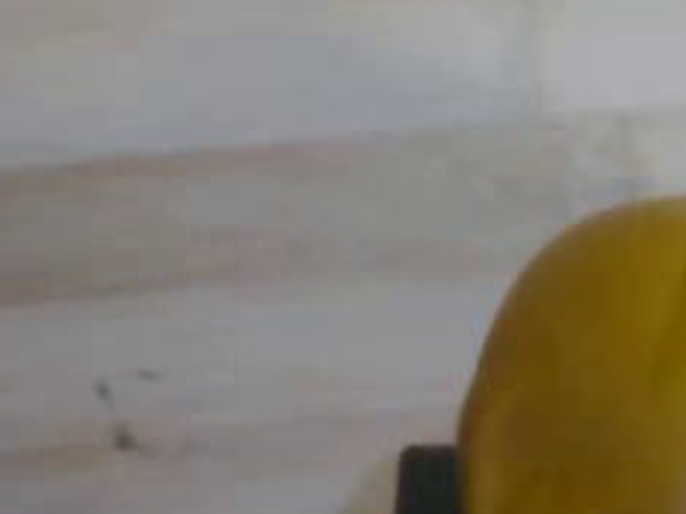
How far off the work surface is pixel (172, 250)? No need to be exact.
It's 0 centimetres up.

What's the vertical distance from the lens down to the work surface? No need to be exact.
It's 28 centimetres up.

